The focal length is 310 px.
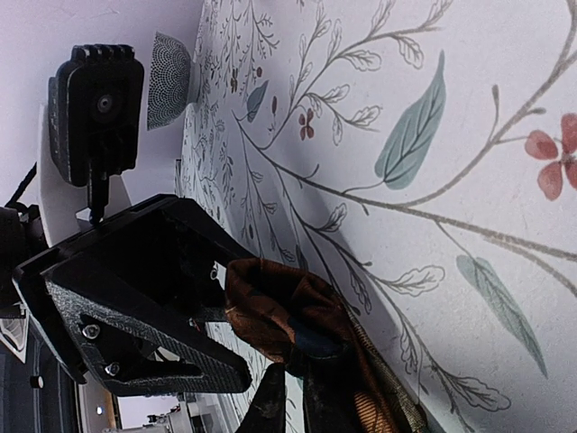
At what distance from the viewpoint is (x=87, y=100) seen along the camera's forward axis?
90 mm

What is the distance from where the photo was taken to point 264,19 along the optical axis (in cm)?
14.3

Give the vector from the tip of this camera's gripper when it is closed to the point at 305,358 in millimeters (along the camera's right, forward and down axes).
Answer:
(3, -7, -9)

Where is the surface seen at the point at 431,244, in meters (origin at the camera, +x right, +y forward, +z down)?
(0.031, 0.063, 0.007)

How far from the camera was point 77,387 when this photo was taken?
3.398 m

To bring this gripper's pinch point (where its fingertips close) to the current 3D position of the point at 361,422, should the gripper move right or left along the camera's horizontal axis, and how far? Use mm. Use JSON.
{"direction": "right", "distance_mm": 18}

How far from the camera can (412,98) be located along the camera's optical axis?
0.214 ft

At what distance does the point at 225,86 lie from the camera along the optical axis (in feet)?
0.698

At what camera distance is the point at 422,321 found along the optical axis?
0.215 feet

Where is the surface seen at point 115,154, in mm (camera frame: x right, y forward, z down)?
(-75, 116, -26)

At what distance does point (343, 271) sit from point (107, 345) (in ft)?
0.324

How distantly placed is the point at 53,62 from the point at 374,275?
0.524 metres

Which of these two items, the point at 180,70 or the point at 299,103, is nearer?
the point at 299,103

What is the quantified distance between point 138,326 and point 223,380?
0.105 ft

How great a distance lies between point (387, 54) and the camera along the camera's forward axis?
2.77 inches

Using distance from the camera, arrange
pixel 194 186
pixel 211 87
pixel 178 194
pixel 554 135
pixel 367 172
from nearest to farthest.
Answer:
pixel 554 135
pixel 367 172
pixel 211 87
pixel 194 186
pixel 178 194

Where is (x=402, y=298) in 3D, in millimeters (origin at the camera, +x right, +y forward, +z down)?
(28, 72, 21)

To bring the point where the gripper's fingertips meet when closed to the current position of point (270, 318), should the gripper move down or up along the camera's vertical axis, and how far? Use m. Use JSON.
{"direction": "up", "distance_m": 0.021}

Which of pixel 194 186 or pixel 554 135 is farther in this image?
pixel 194 186

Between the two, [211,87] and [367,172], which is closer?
[367,172]

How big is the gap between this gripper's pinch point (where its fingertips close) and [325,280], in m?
0.033

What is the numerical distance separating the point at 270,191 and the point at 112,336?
0.316ft

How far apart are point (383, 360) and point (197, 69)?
0.352 metres

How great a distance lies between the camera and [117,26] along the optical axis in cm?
34.8

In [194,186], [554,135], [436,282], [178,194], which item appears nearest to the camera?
[554,135]

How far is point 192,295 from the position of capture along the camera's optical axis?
151 millimetres
